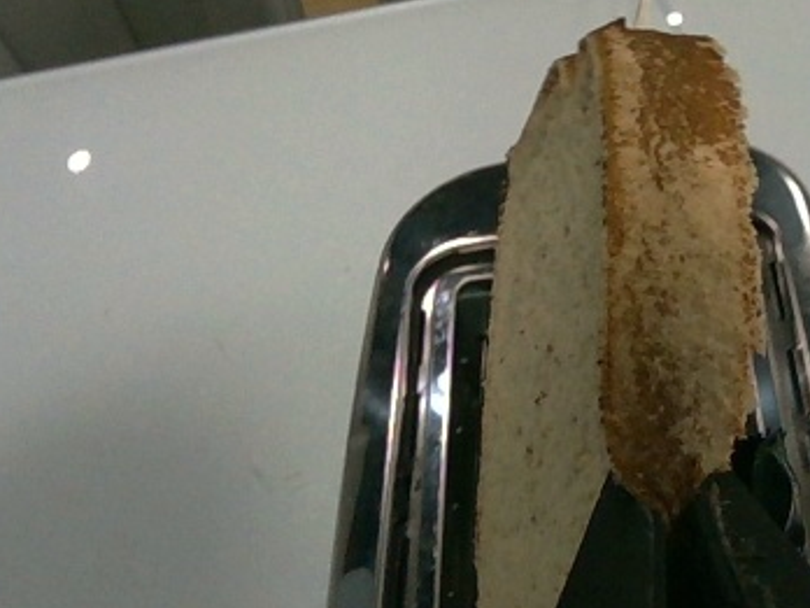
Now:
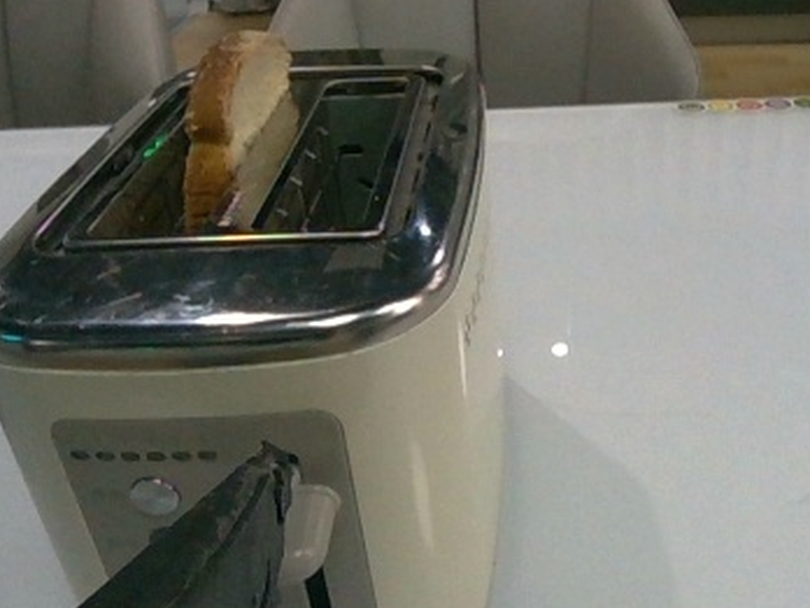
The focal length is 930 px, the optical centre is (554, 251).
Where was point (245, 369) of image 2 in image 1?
out of view
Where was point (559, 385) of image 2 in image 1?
out of view
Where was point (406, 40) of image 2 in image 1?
out of view
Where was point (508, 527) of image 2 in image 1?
out of view
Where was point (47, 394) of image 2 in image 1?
out of view
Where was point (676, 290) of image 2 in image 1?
out of view
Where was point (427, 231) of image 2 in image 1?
out of view
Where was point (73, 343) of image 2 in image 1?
out of view
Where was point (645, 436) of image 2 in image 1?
out of view
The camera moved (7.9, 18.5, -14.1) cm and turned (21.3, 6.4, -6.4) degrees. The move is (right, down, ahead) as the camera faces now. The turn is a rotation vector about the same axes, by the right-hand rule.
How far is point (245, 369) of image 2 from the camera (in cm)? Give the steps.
Match in image 1: out of view, so can't triangulate
Estimated depth ≈ 24.7 cm
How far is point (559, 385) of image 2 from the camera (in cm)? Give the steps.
Match in image 1: out of view, so can't triangulate
Estimated depth ≈ 52.9 cm
